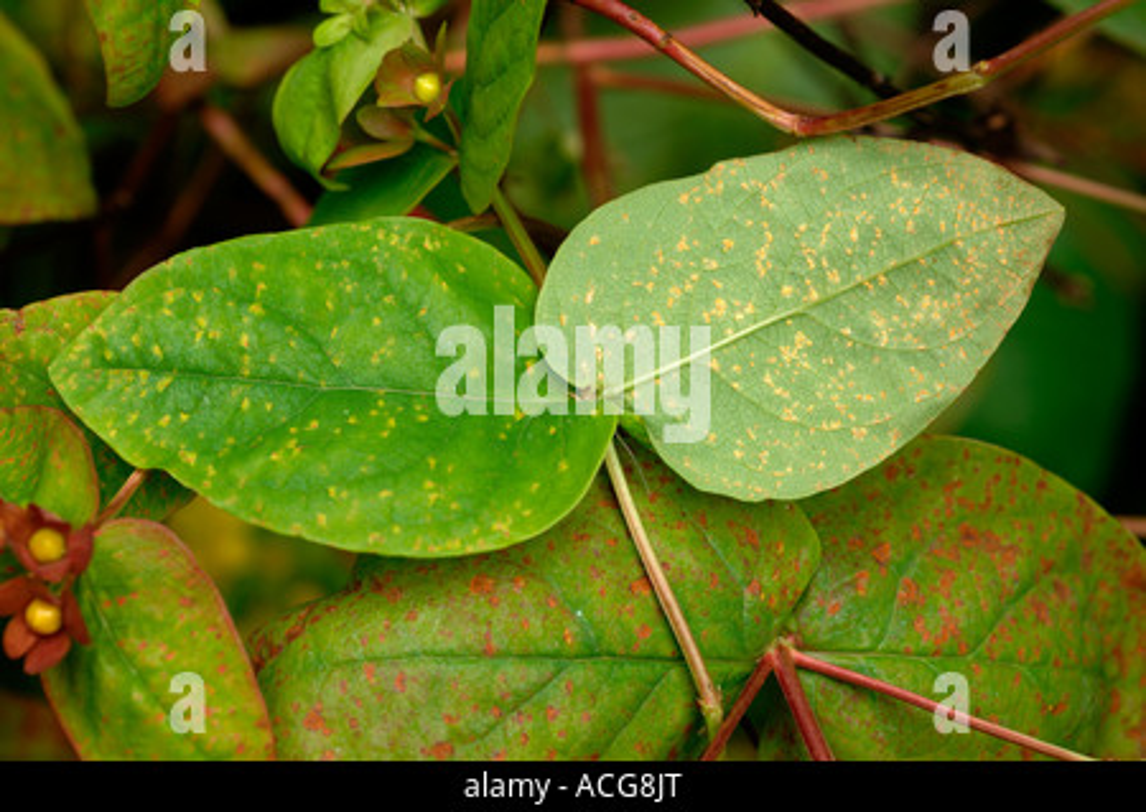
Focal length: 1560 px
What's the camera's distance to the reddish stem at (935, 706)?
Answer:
~19.8 centimetres.
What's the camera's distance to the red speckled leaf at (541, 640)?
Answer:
~19.2 centimetres.
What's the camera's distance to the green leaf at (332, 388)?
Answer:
~18.7 centimetres.
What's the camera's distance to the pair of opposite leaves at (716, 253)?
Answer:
~19.0 centimetres.
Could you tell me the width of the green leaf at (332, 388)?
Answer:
~3.8 centimetres.
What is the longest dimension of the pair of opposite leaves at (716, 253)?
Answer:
~11.6 centimetres.
